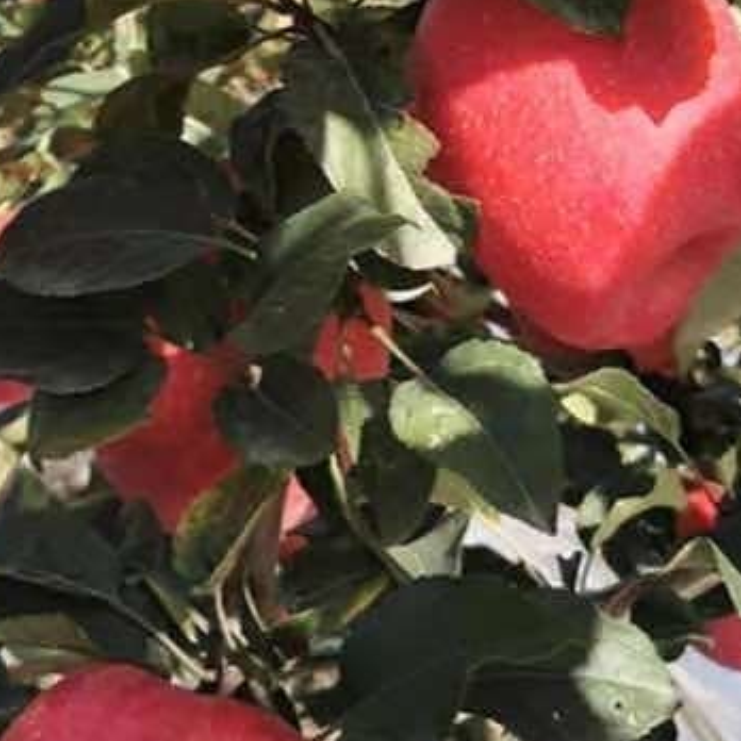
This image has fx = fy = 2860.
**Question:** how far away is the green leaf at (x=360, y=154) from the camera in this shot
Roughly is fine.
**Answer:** around 57 centimetres

